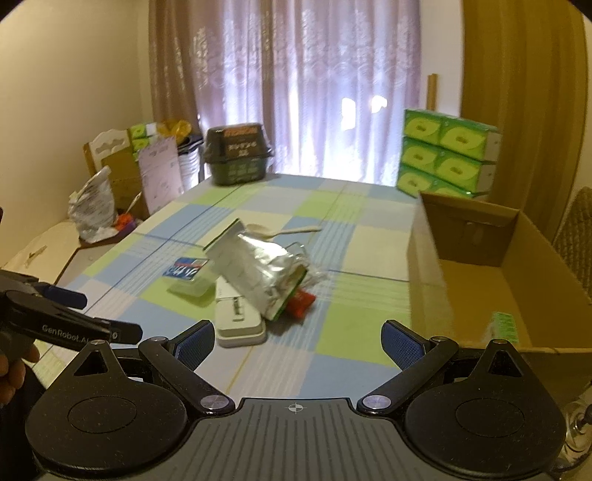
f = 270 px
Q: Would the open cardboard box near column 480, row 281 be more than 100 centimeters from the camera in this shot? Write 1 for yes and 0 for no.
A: 0
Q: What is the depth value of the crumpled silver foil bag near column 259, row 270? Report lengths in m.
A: 0.355 meters
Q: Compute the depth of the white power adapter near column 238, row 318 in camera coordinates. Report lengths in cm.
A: 33.3 centimeters
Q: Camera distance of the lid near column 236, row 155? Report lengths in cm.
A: 74.6 centimeters
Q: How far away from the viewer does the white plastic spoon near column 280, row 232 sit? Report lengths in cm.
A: 57.3 centimeters
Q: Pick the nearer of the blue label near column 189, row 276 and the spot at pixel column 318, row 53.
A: the blue label near column 189, row 276
